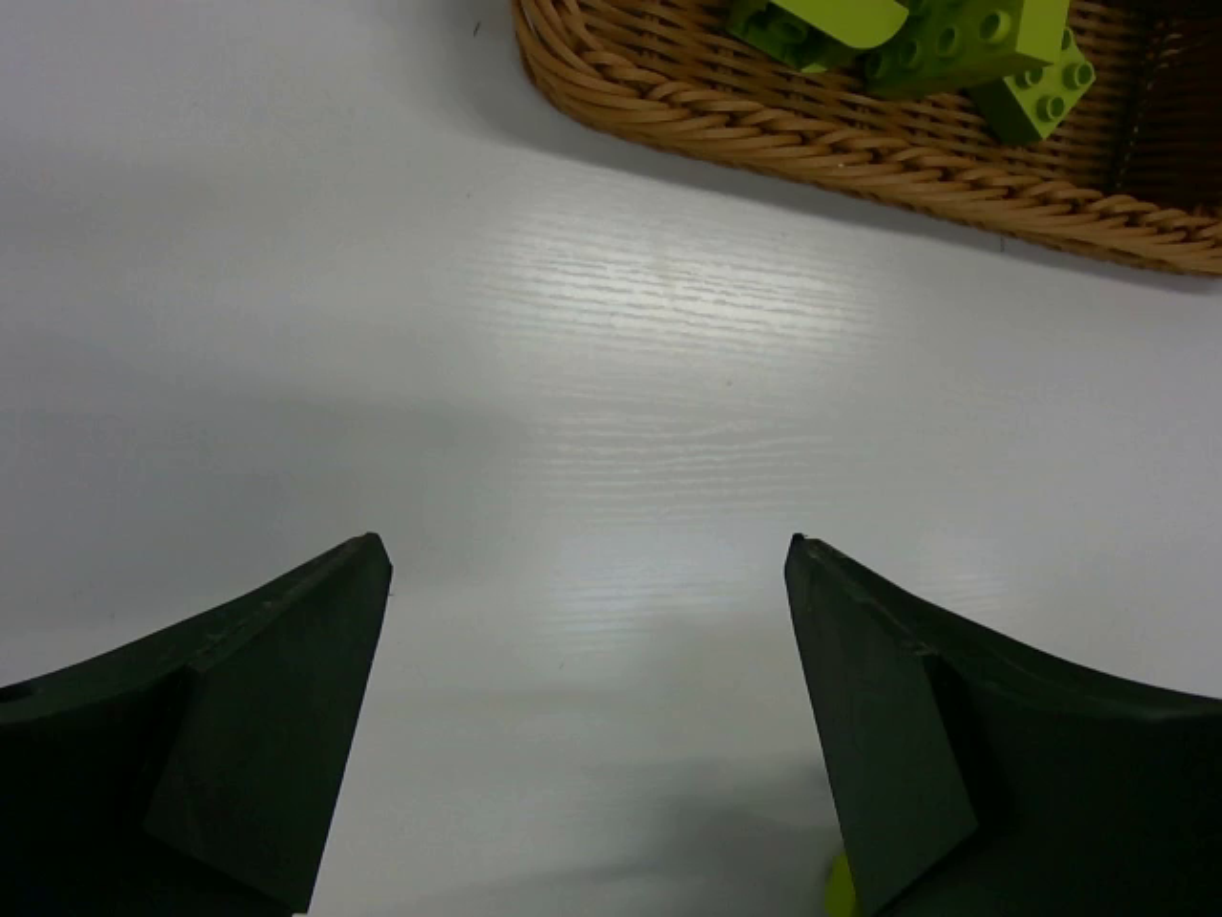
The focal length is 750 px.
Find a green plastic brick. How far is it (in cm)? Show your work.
Position in the image: (951, 42)
Opposite edges: (877, 49), (1058, 49)
Apparent size = 1058 - 877 = 181 px
Actual size ≈ 5.8 cm
Depth = focal length × actual size / apparent size = 750 × 5.8 / 181 = 24.0 cm
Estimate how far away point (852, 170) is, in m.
0.227
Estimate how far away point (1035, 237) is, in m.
0.300
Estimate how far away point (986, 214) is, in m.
0.245
